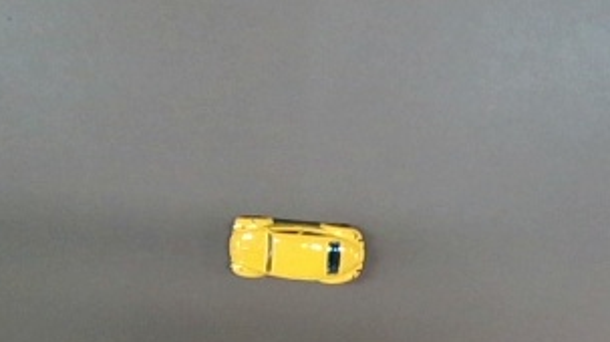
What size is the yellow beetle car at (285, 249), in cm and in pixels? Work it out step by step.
True span ≈ 10.2 cm
Edges: (229, 245), (362, 255)
Span in the image = √((362 − 229)² + (255 − 245)²) = 133 px
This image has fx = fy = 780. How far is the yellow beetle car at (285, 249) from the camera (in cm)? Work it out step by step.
Depth = focal length × true span ÷ span in the image = 780 × 10.2 ÷ 133 = 59.8 cm
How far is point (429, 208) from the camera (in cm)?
61.9
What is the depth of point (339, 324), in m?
0.64
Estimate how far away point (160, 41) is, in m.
0.61
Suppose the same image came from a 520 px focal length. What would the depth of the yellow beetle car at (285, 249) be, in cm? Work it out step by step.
Depth = focal length × true span ÷ span in the image = 520 × 10.2 ÷ 133 = 39.9 cm
